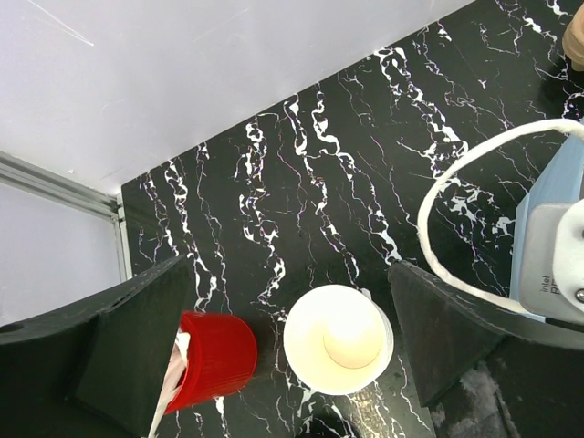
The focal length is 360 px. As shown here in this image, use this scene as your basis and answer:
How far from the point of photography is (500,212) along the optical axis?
1.383ft

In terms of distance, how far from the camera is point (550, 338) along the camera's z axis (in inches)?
2.73

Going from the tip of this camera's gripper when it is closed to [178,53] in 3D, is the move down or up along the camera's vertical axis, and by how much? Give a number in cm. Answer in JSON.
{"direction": "up", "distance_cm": 23.2}

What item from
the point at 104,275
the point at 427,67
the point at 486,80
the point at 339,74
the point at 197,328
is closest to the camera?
the point at 197,328

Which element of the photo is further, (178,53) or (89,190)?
(89,190)

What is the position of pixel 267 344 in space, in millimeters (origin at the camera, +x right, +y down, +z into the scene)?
(-34, 163, 473)

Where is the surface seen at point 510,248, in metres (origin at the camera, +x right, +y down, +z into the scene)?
(0.251, 0.030, 0.407)

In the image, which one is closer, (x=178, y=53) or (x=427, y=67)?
(x=178, y=53)

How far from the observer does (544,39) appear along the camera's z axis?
0.46m

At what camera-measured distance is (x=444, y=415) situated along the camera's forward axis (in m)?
0.10

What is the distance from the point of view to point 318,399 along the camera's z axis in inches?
17.00

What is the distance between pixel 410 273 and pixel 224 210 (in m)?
0.46

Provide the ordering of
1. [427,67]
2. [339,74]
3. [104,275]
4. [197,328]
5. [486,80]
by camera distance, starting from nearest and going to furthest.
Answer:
[197,328]
[486,80]
[427,67]
[339,74]
[104,275]

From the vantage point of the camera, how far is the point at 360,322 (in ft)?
1.20

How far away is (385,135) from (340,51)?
14.5cm

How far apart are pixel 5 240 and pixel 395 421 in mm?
546

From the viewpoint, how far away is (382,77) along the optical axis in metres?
0.53

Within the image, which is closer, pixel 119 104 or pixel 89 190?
pixel 119 104

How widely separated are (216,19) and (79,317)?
0.43 meters

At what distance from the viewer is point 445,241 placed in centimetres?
43.4

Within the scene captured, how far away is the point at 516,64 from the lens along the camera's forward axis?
0.47m

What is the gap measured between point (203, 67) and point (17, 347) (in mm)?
481

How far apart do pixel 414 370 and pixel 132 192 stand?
61.9 cm

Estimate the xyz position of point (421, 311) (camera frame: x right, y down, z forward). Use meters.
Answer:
(0.041, 0.029, 0.115)

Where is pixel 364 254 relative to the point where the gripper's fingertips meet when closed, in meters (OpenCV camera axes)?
(0.095, 0.022, 0.314)

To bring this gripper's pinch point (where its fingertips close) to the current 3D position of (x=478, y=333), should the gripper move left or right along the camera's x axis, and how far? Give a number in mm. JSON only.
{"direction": "right", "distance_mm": 44}

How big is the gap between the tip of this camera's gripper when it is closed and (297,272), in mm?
341
